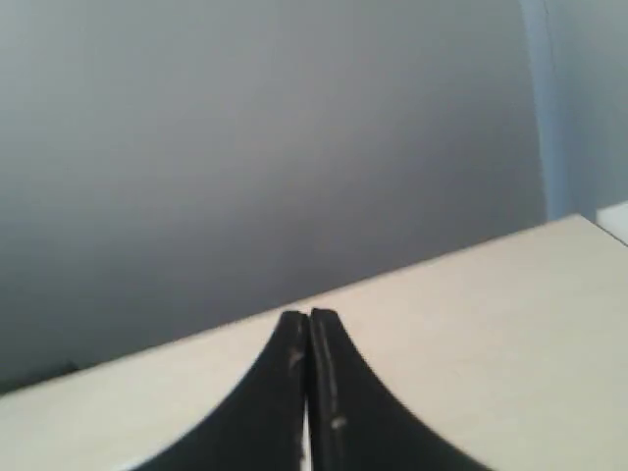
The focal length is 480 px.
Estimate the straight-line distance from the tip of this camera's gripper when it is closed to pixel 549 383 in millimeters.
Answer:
472

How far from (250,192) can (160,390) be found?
394 millimetres

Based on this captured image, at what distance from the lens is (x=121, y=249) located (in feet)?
3.126

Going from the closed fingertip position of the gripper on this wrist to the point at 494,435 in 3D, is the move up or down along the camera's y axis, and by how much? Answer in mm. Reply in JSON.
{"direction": "down", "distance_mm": 180}

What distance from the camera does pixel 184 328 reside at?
1037 millimetres

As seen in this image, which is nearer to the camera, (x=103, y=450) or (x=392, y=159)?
(x=103, y=450)

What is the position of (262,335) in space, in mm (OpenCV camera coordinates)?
(-75, 179, 721)

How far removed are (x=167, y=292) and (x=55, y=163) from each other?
32.5cm

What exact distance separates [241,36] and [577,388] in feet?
2.312

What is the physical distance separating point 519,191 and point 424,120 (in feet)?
0.886

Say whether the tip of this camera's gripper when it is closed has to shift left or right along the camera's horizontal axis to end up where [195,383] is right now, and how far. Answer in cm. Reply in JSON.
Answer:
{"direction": "left", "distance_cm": 16.1}

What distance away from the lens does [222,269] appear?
99.1cm

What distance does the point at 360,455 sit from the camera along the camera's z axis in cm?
6.2

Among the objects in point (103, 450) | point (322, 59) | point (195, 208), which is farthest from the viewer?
point (195, 208)

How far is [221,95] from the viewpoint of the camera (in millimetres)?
863

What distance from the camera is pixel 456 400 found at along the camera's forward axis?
51.5 cm

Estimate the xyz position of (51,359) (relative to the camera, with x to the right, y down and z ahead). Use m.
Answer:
(-0.554, 0.306, 1.035)

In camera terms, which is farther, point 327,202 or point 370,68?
point 327,202

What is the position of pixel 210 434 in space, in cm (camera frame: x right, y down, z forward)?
(-1.4, 3.0, 6.7)

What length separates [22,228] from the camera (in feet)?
3.041

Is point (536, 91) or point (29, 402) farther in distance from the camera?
point (536, 91)

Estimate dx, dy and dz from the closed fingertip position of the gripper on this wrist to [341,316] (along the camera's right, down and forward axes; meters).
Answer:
(0.043, 0.115, 0.579)

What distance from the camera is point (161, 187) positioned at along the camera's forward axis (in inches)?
36.04

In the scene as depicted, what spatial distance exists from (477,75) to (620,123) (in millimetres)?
252

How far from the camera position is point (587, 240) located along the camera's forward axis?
67.6cm

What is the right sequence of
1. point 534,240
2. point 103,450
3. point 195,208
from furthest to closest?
1. point 195,208
2. point 534,240
3. point 103,450

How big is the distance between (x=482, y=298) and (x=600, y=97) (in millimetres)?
466
